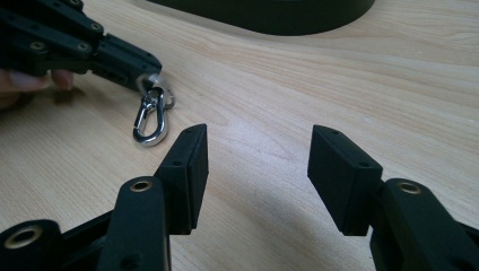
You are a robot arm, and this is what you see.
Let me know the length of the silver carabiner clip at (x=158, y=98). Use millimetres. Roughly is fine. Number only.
42

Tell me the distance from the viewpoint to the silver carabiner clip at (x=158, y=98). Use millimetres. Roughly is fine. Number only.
171

